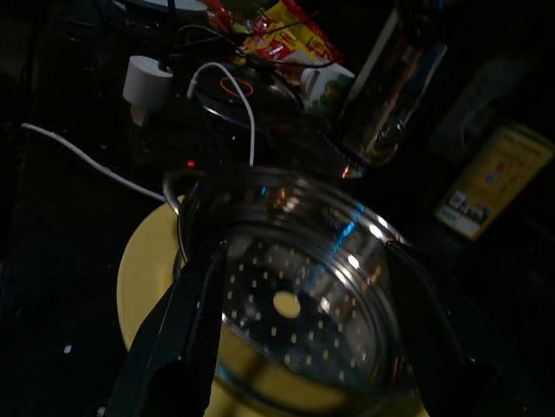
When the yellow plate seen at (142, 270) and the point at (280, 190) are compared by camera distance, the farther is the point at (280, 190).
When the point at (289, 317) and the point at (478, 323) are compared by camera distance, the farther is the point at (289, 317).
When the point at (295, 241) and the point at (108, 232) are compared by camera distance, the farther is the point at (295, 241).
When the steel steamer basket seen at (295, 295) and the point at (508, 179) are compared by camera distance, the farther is the point at (508, 179).
